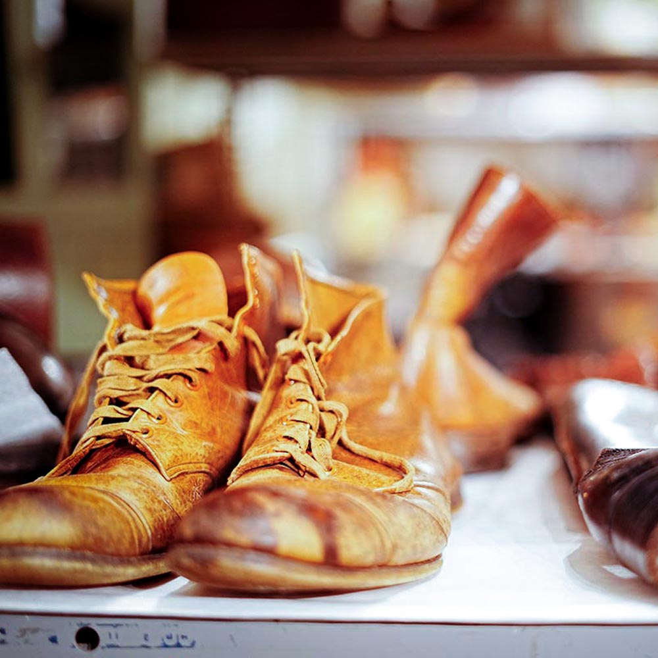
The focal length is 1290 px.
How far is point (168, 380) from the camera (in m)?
0.704
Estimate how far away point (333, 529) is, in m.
0.593
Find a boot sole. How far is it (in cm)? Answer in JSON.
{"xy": [283, 571], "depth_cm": 58.4}
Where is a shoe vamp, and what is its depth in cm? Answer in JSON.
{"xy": [316, 520], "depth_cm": 59.3}
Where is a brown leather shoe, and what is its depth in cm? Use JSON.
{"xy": [325, 465], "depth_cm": 66.2}
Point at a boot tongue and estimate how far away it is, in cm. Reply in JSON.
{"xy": [181, 290], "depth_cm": 76.0}
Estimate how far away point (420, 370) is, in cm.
89.4
